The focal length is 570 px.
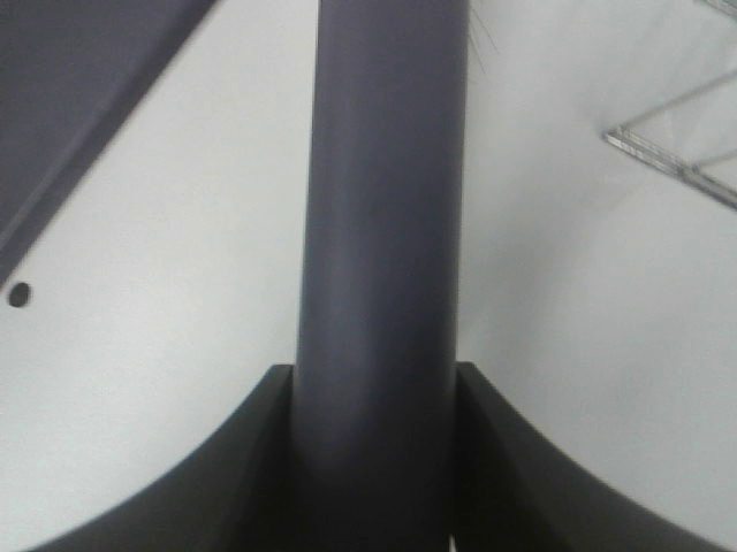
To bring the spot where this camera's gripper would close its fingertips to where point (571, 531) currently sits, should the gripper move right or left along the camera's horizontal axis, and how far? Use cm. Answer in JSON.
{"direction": "right", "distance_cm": 2.2}

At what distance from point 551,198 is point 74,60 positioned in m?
0.219

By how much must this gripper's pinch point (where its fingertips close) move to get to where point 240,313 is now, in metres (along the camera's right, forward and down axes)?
(-0.056, 0.133, -0.006)

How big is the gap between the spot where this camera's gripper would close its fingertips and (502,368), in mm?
151

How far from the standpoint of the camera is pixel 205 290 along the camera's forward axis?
25.3 cm

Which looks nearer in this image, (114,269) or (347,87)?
(347,87)

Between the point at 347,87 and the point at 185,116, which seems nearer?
the point at 347,87

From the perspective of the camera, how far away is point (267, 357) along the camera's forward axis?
25.3 centimetres

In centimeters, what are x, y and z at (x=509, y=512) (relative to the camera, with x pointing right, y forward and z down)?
(1.9, 7.7, 3.4)

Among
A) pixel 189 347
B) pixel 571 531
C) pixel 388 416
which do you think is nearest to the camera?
pixel 571 531

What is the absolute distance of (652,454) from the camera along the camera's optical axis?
260 millimetres

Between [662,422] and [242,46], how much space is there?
0.253m

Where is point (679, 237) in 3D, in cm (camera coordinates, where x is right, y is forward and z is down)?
(14.1, 26.4, -0.8)

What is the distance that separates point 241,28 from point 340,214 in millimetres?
196

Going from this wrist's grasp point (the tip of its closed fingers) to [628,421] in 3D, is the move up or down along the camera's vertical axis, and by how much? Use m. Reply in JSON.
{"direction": "down", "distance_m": 0.043}

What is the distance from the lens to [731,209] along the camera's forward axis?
0.266 meters

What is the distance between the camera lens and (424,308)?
0.316 feet

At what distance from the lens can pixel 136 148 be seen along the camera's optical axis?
0.253 meters

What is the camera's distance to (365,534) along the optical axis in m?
0.092

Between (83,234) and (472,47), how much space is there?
19.2 cm

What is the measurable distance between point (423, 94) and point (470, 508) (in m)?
0.071

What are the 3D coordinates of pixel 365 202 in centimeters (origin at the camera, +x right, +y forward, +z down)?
(0.0, 9.6, -0.9)

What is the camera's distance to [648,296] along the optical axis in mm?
262

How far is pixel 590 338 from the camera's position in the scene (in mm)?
260

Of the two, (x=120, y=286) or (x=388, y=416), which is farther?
(x=120, y=286)

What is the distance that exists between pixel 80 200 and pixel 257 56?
0.100 m

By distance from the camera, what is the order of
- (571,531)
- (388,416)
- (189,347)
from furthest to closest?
(189,347)
(388,416)
(571,531)
